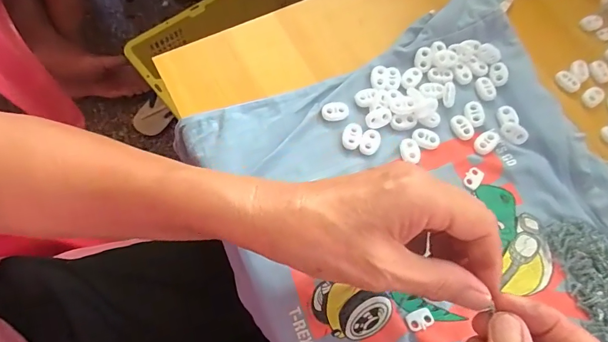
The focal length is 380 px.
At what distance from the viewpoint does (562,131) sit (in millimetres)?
315

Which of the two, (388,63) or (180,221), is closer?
(180,221)

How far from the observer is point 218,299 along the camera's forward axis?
39.1cm

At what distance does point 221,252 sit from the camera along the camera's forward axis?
15.59 inches

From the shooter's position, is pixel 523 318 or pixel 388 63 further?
pixel 388 63

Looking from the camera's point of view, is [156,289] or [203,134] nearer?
[203,134]

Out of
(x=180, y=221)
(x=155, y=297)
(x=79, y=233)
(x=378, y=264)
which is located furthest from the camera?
(x=155, y=297)

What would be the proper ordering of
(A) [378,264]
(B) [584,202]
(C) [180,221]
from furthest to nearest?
(B) [584,202] → (C) [180,221] → (A) [378,264]

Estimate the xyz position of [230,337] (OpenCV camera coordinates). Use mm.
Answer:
(-74, 168, 386)

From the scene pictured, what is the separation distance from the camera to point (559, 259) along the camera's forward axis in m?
0.289

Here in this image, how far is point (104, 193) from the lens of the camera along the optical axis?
0.223 metres

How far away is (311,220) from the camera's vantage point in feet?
0.623

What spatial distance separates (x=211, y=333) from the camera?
383 millimetres

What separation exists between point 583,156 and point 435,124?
11.8cm

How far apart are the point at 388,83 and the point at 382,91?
0.012m

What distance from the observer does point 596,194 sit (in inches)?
11.89

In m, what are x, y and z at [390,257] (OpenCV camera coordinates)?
(0.043, 0.042, 0.189)

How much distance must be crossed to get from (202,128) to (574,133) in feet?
1.001

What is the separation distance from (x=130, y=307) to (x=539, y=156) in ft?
1.272

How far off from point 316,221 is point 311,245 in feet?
0.040

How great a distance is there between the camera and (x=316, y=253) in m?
0.189

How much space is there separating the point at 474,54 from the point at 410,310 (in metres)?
0.232

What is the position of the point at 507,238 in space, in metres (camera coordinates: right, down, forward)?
(0.156, 0.052, 0.294)
